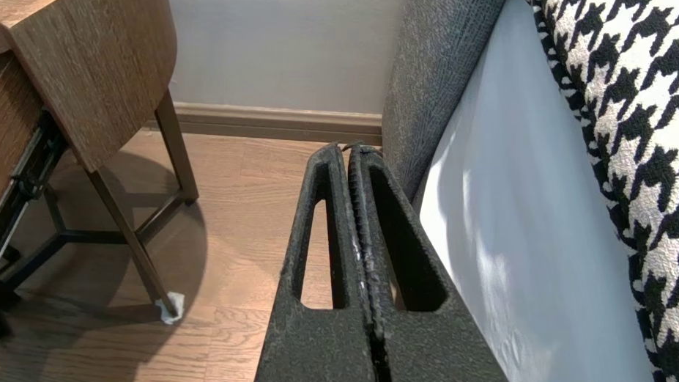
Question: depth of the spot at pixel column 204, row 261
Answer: 92.4 cm

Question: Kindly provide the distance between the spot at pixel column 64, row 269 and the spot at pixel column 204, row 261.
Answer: 27.5 cm

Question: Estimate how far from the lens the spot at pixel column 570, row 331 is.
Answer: 23.2 cm

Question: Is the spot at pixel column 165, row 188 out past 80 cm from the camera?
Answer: yes

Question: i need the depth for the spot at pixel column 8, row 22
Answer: 24.7 cm

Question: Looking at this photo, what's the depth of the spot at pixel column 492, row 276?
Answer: 31.0 cm

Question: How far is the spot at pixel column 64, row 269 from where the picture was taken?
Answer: 88.1 cm

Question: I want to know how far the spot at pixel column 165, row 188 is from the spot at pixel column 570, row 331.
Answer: 94.2 cm

